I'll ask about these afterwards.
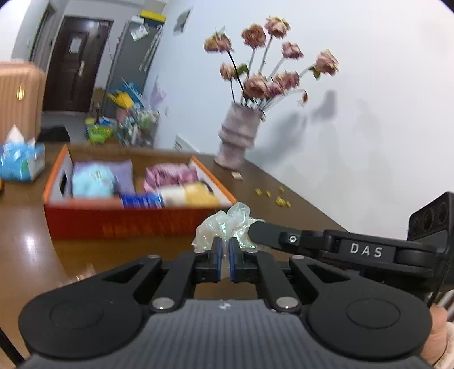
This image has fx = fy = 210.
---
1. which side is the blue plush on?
left
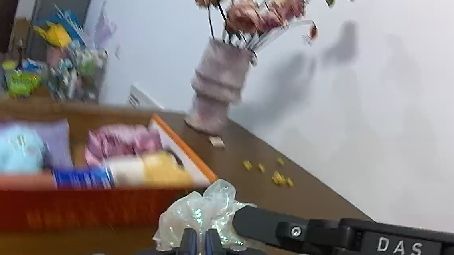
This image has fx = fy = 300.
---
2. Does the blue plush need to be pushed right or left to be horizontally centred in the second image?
right
